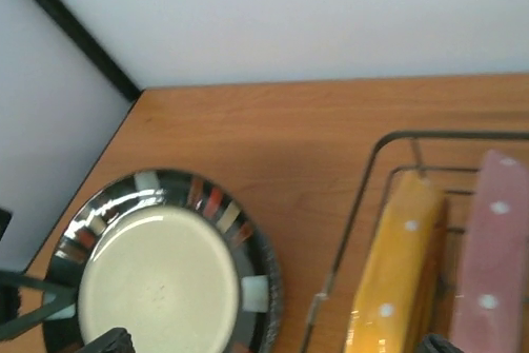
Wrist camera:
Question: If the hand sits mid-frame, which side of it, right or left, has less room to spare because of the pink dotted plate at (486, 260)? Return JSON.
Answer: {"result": "right"}

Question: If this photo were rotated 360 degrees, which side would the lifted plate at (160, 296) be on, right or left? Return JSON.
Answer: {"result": "left"}

